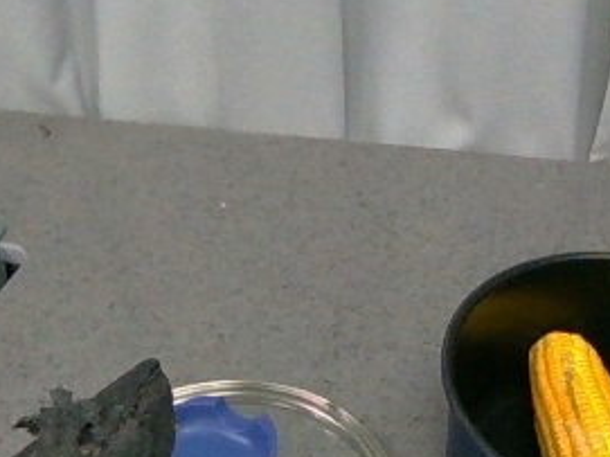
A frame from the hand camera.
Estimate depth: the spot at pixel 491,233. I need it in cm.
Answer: 61.7cm.
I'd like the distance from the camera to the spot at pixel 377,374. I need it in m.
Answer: 0.504m.
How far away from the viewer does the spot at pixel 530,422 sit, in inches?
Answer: 17.9in.
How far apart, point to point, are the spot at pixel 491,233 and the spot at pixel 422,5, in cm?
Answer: 17.9cm.
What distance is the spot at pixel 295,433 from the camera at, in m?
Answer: 0.469m.
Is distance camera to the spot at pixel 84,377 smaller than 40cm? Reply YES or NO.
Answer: NO.
